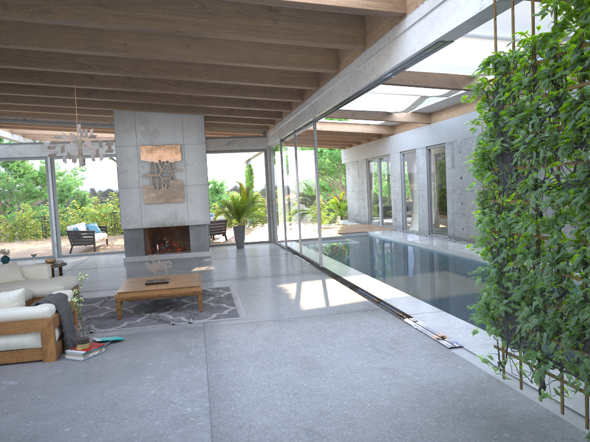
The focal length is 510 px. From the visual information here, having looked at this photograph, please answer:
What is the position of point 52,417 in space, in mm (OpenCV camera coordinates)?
(-1696, 1377, 3577)

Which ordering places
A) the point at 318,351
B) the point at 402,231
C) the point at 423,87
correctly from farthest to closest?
the point at 402,231
the point at 423,87
the point at 318,351

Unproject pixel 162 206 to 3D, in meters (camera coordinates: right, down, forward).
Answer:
(-3.11, -0.33, 11.98)

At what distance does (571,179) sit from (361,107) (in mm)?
9826

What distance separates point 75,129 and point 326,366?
38.2ft

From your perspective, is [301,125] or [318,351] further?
[301,125]

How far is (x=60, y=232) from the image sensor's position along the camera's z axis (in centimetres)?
1360

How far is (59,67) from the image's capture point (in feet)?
24.9

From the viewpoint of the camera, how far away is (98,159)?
44.9ft

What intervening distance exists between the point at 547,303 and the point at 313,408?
1.66 m

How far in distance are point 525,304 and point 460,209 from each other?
31.8ft

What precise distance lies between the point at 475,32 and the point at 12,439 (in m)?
7.12

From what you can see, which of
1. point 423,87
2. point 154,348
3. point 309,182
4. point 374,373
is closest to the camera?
point 374,373

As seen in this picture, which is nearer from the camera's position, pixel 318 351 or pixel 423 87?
pixel 318 351

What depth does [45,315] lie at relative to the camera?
4.80 meters

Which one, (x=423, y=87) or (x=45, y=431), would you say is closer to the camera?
(x=45, y=431)

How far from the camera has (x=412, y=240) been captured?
1332cm

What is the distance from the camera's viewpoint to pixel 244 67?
26.6ft

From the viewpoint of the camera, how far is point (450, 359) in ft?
14.2

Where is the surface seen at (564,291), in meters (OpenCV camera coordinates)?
(1.59, 0.42, 3.01)

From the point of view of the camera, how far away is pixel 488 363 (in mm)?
4234

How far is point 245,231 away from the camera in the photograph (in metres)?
13.5

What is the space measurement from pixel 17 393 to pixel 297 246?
8.16m
